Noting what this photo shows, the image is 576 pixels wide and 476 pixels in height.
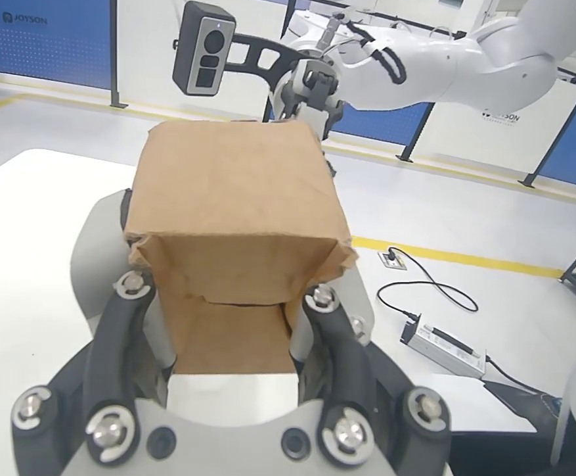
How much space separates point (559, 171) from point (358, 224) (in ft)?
9.781

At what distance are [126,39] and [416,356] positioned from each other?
294.3cm

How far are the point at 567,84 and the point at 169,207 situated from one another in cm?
427.0

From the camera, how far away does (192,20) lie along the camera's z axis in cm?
22.0

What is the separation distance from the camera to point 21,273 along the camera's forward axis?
29.6 cm

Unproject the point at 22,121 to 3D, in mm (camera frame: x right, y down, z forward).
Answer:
(-1903, -843, 1907)

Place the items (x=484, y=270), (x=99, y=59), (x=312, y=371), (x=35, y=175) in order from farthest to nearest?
(x=99, y=59) → (x=484, y=270) → (x=35, y=175) → (x=312, y=371)

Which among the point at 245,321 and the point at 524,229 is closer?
the point at 245,321

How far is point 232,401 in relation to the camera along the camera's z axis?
0.278m

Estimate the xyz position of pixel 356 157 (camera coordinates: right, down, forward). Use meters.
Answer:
(0.640, -0.755, 3.052)

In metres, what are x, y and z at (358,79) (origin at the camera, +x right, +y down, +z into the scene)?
(0.078, -0.172, 0.349)

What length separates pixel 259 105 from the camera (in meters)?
2.793

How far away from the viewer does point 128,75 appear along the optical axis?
2.485 m

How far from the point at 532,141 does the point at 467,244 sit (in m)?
2.138

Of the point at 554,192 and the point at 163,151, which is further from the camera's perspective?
the point at 554,192

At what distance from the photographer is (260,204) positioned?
10.1 centimetres

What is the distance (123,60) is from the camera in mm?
2409

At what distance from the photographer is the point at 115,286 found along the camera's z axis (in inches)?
3.38

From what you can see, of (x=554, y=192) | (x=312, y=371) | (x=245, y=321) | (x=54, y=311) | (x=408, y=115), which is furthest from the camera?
(x=554, y=192)

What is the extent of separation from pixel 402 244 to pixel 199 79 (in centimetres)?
182.2

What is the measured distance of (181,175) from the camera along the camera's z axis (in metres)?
0.106

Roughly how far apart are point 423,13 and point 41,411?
6209mm

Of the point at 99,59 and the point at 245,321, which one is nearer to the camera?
the point at 245,321
